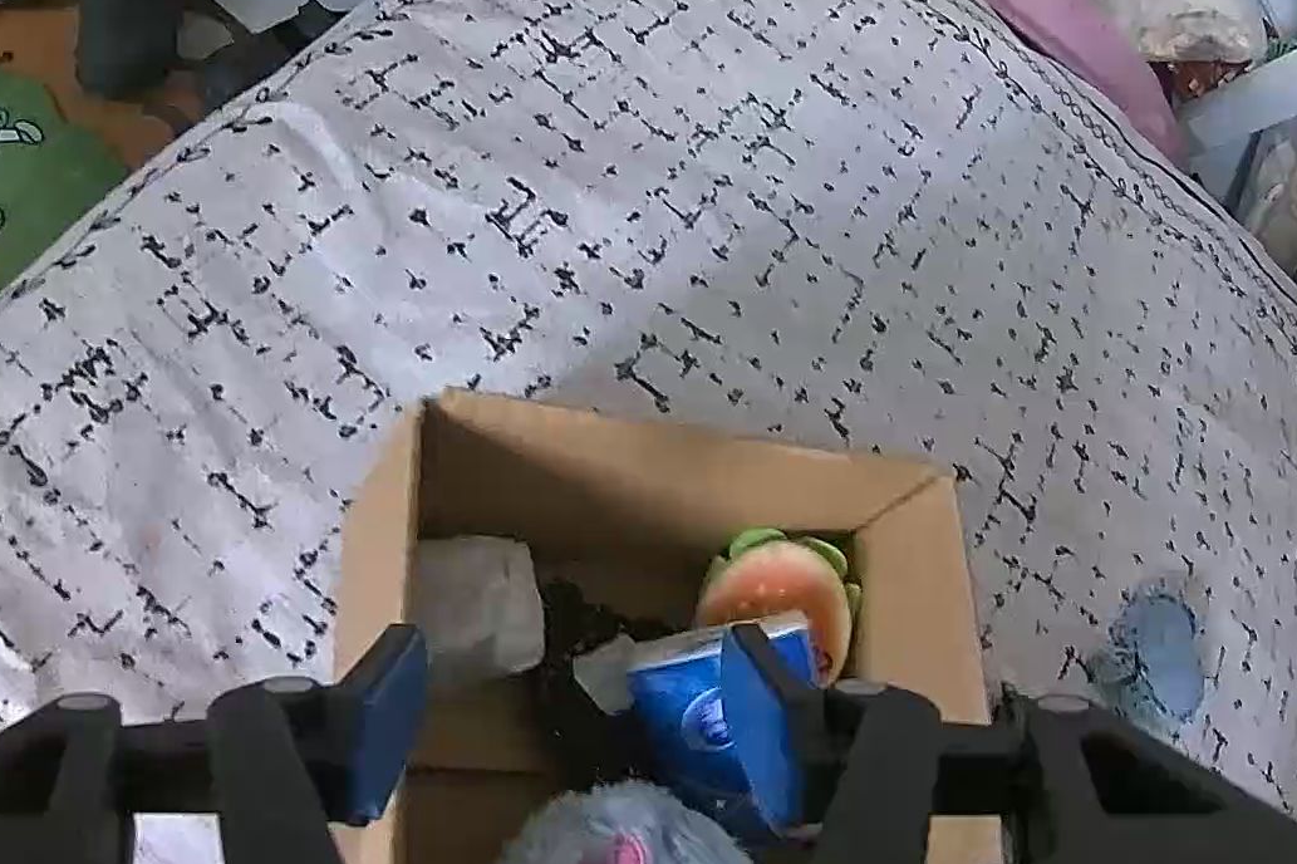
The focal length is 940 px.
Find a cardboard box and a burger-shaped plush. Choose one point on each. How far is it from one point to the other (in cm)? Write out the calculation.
Cardboard box: pixel (624, 505), depth ~ 27.2 cm
Burger-shaped plush: pixel (771, 573), depth ~ 28.3 cm
Offset in the image plane ~ 5.1 cm
Depth offset = 28.3 - 27.2 = 1.1 cm
Total distance = sqrt(offset in the image plane**2 + depth offset**2) = sqrt(5.1**2 + 1.1**2) = 5.2 cm
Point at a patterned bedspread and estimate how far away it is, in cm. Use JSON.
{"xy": [681, 148], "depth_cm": 43.0}
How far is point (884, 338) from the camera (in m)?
0.410
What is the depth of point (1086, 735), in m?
0.083
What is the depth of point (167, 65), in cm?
93.3
